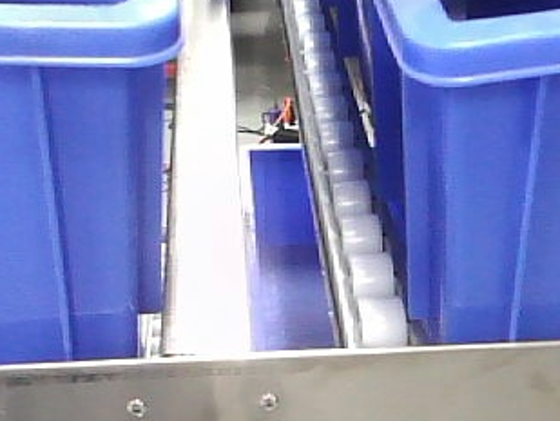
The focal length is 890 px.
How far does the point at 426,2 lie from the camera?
33.4 centimetres

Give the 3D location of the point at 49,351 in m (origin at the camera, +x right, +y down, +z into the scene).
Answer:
(-0.098, 0.060, 0.374)

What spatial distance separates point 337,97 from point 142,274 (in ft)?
0.993

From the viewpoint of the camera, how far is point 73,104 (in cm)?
31.0

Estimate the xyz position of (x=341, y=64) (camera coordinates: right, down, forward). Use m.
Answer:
(0.046, -0.110, 0.684)

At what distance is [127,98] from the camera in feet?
1.022

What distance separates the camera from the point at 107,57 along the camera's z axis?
296 millimetres

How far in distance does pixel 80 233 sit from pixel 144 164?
37 mm

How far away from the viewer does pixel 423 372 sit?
0.383 metres

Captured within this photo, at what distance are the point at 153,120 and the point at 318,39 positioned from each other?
39.9 centimetres

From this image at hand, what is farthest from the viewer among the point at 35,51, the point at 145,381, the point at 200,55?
the point at 200,55

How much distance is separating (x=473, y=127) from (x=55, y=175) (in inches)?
6.02

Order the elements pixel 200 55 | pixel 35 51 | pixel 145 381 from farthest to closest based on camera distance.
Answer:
pixel 200 55, pixel 145 381, pixel 35 51

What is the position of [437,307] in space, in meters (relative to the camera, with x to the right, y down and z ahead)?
(0.068, 0.042, 0.387)

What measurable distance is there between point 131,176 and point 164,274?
0.105 metres

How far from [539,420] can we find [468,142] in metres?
0.142

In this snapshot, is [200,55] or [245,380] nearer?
[245,380]

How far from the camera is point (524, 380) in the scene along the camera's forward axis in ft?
1.274

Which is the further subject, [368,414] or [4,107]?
[368,414]

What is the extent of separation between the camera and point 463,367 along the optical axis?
38.4 cm

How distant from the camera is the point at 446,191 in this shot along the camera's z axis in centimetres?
34.7

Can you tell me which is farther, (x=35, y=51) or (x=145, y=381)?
(x=145, y=381)

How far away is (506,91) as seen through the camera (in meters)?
0.320
